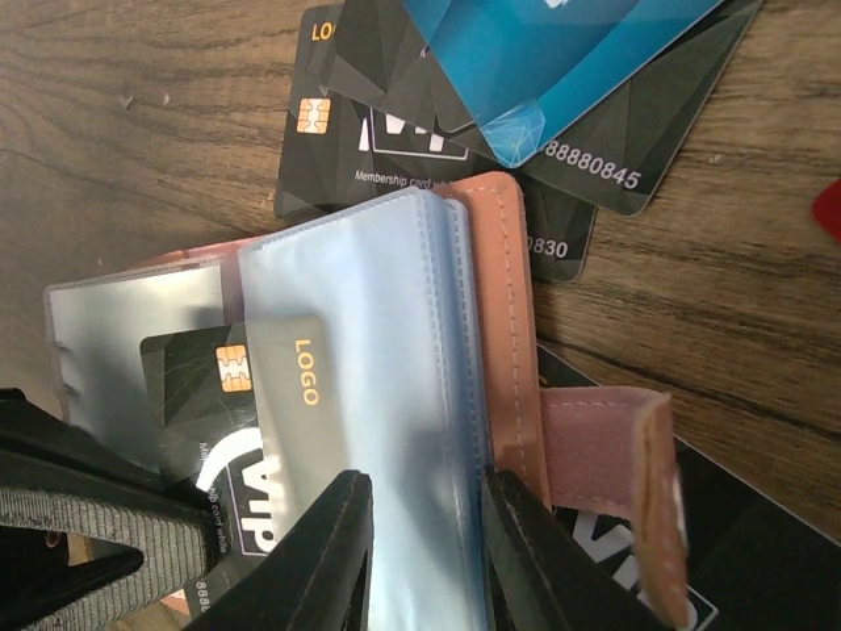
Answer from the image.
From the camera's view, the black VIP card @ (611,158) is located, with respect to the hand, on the right.
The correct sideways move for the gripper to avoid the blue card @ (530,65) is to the left.
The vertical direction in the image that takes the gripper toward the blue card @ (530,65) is up.
